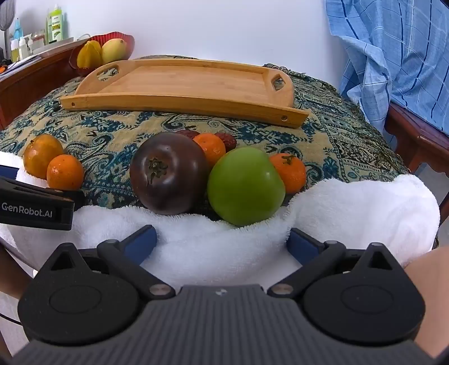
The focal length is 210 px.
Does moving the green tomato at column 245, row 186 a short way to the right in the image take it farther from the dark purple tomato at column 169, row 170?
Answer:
yes
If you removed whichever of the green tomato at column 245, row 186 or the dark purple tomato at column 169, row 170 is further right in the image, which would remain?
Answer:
the dark purple tomato
